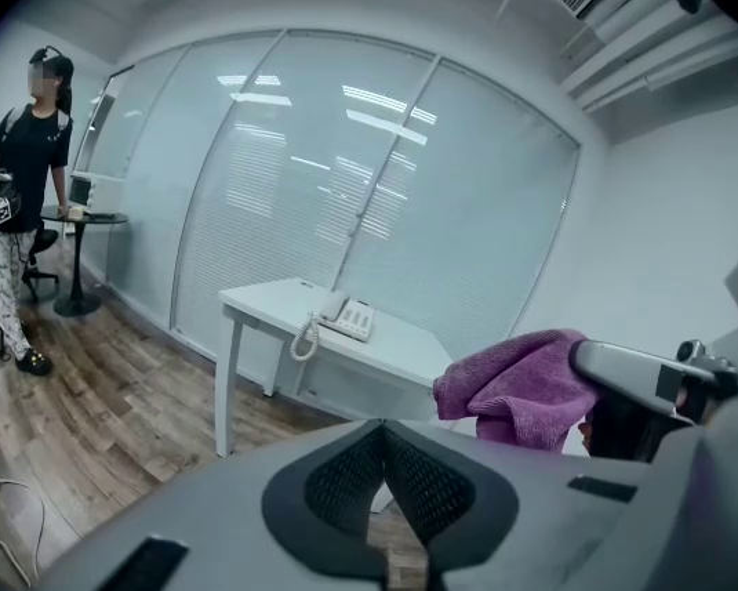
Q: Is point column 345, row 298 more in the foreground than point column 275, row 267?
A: Yes.
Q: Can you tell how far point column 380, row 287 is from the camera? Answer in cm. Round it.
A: 114 cm.
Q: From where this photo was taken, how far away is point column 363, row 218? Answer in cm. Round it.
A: 109 cm.
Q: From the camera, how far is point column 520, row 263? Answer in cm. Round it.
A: 104 cm.
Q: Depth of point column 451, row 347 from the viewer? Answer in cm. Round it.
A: 115 cm.
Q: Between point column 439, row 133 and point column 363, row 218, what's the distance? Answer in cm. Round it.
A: 66 cm.
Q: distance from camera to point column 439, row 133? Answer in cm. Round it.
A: 99 cm.
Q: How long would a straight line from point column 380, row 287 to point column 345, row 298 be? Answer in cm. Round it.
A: 45 cm.
